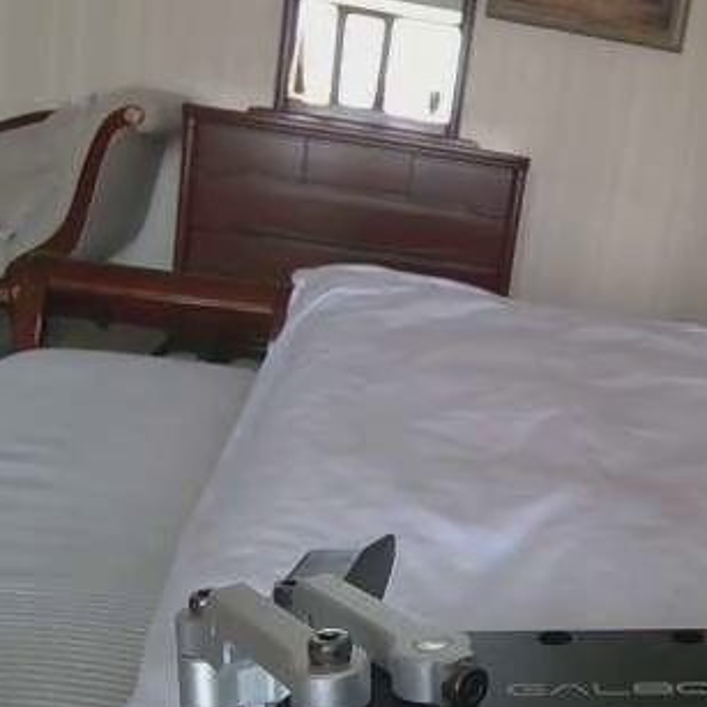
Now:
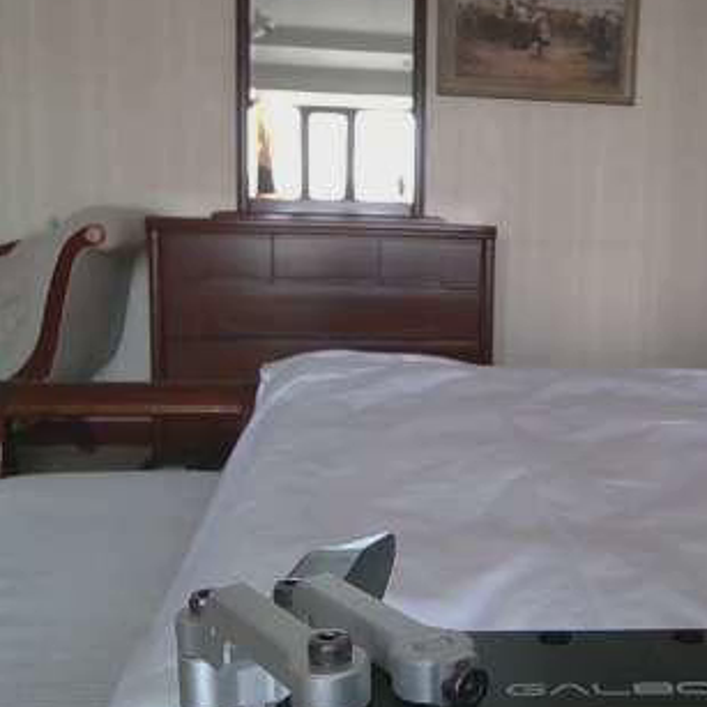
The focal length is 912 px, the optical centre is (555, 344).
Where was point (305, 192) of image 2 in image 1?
[334, 95]
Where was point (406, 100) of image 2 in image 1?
[449, 14]
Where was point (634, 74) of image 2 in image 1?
[685, 21]
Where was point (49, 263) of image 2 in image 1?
[85, 138]
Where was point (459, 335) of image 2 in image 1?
[479, 261]
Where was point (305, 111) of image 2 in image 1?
[343, 11]
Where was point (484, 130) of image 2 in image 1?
[528, 58]
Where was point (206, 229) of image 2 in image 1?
[242, 123]
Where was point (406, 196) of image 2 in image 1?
[440, 114]
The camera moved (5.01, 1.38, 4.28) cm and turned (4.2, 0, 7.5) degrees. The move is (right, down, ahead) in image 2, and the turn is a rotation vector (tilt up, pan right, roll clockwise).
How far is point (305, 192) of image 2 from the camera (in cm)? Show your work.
Match in image 1: (334, 95)
Lens distortion: small
Corrected for the turn = (334, 95) rotated by (-4.2, 0, -7.5) degrees = (312, 196)
Disparity in x = 312 - 305 = 7 px, too small to triangulate
Depth by eye ≈ 346.4 cm
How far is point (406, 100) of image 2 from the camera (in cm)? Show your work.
Match in image 1: (449, 14)
Lens distortion: small
Corrected for the turn = (449, 14) rotated by (-4.2, 0, -7.5) degrees = (414, 104)
Disparity in x = 414 - 406 = 8 px, too small to triangulate
Depth by eye ≈ 349.0 cm
